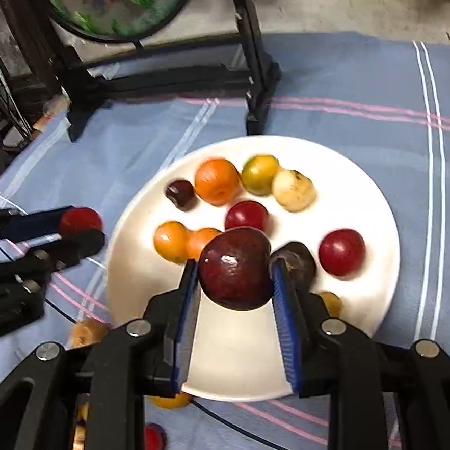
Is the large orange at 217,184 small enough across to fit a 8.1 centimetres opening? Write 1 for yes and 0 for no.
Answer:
1
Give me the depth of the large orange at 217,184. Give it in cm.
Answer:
Its depth is about 29.8 centimetres.
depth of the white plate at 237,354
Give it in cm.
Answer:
Around 22.2 centimetres.
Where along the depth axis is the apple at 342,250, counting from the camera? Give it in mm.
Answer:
Estimated at 221 millimetres.
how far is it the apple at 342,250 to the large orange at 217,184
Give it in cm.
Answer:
Roughly 13.4 centimetres.
